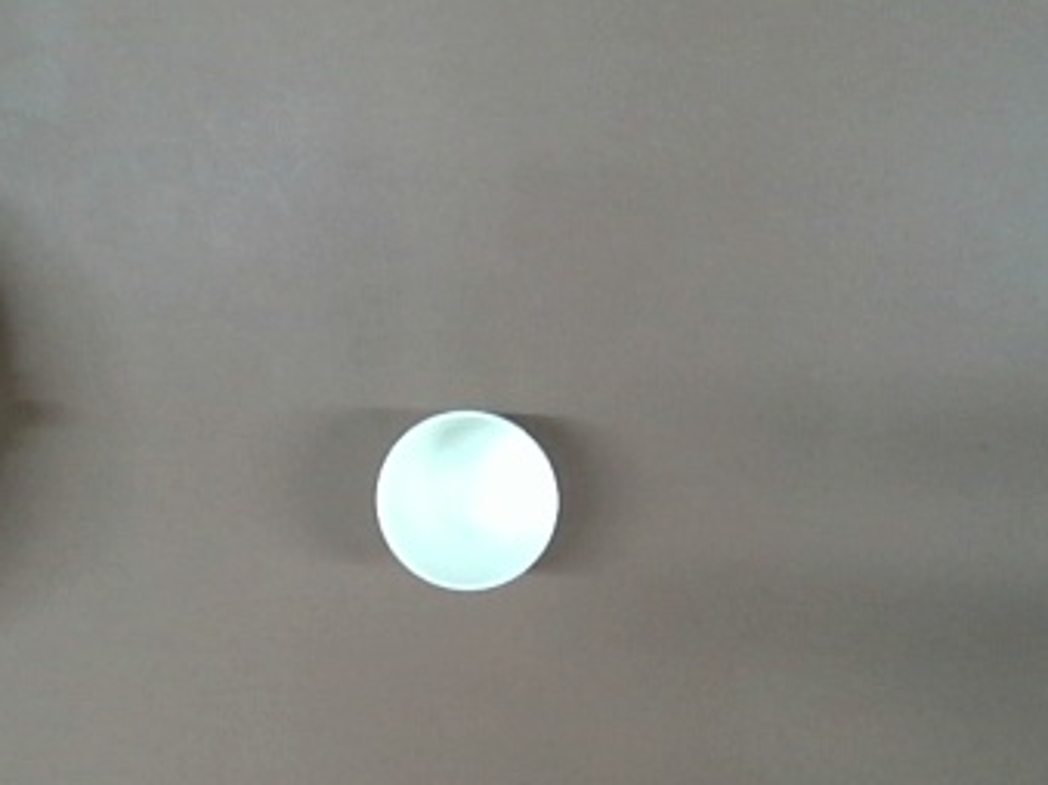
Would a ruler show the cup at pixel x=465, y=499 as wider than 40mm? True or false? True.
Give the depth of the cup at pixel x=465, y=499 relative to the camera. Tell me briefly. From where the picture was taken, the cup at pixel x=465, y=499 is about 51.0cm away.
